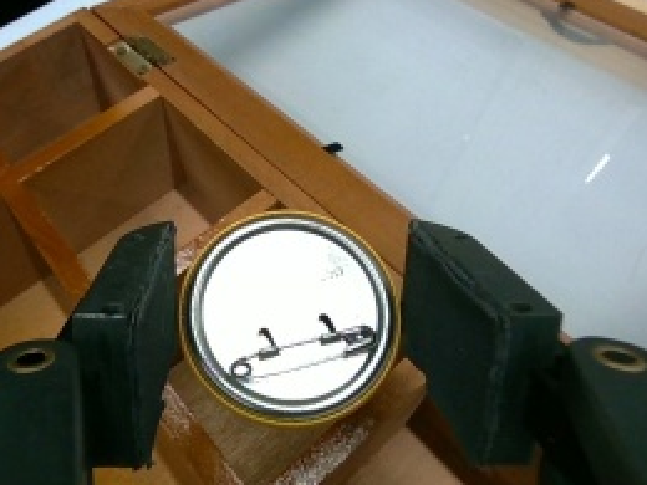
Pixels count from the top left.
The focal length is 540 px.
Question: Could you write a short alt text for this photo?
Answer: A robot gripper holds a pin-back button, seen from behind, over a wooden box with compartments.

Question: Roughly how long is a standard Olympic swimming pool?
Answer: 50 metres

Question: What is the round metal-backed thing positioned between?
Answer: It is between the two dark gripper jaws.

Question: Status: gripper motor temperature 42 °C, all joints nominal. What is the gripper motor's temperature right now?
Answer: 42 °C

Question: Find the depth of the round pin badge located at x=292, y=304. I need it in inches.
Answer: From the look of it, the round pin badge located at x=292, y=304 is 3.6 in from the camera.

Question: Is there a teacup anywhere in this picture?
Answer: No, there isn't.

